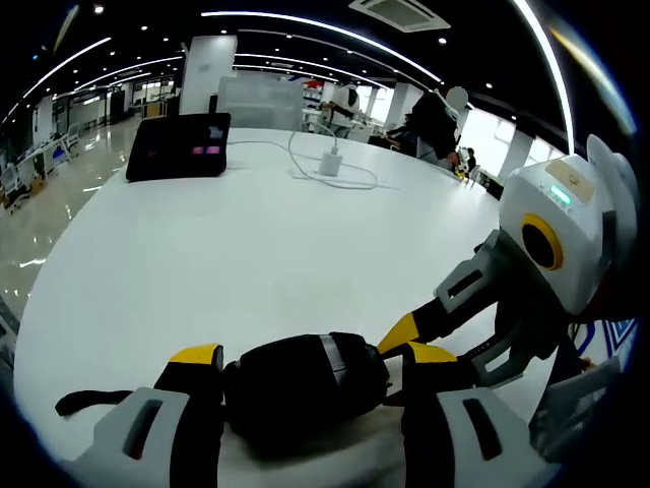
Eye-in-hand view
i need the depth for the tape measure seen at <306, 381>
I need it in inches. 2.6 inches
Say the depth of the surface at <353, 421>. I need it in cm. 12.7 centimeters
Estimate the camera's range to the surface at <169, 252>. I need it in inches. 8.3 inches
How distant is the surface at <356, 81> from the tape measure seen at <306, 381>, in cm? 756.6 centimeters
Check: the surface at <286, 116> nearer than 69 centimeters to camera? no
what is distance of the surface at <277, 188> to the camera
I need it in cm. 39.6 centimeters
